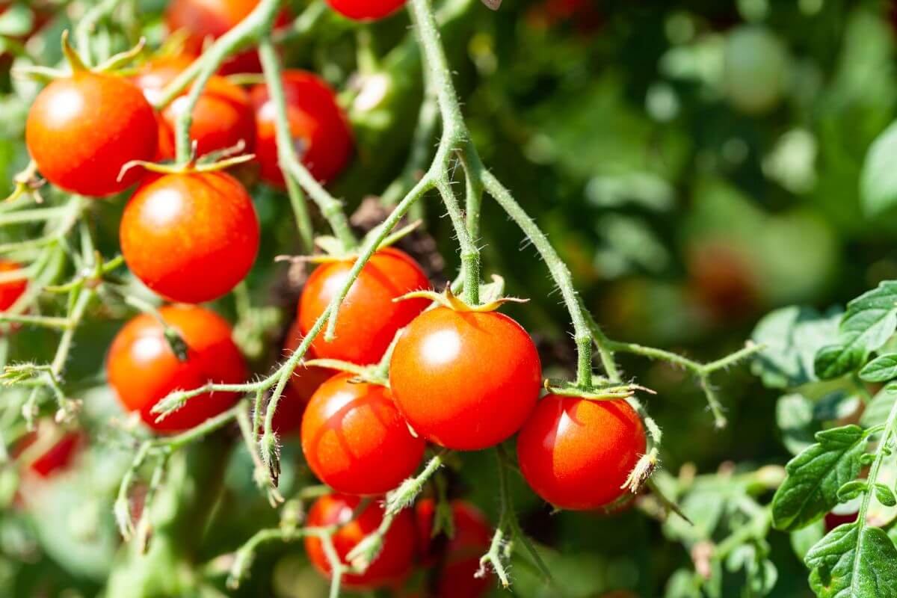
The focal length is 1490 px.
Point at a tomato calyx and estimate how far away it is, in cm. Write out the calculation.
Location: (190, 163)
Opposite edges: (118, 174), (255, 158)
Span in pixels = sqrt((255 - 118)**2 + (174 - 158)**2) = 138 px
True span ~ 2.9 cm
Distance from the camera = focal length * true span / span in pixels = 1490 * 2.9 / 138 = 31.3 cm
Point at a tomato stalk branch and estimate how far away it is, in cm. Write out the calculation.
Location: (294, 162)
Opposite edges: (260, 40), (344, 248)
Span in pixels = sqrt((344 - 260)**2 + (248 - 40)**2) = 224 px
True span ~ 5.1 cm
Distance from the camera = focal length * true span / span in pixels = 1490 * 5.1 / 224 = 33.9 cm
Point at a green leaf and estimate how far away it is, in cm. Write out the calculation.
Location: (818, 477)
Opposite edges: (777, 528), (858, 426)
Span in pixels = sqrt((858 - 777)**2 + (528 - 426)**2) = 130 px
True span ~ 2.6 cm
Distance from the camera = focal length * true span / span in pixels = 1490 * 2.6 / 130 = 29.8 cm
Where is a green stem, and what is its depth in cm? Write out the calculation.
Location: (560, 279)
Opposite edges: (417, 0), (611, 377)
Span in pixels = sqrt((611 - 417)**2 + (377 - 0)**2) = 424 px
True span ~ 8.5 cm
Distance from the camera = focal length * true span / span in pixels = 1490 * 8.5 / 424 = 29.9 cm
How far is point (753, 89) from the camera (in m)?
0.493
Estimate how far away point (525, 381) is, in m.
0.288
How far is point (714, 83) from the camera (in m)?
0.499
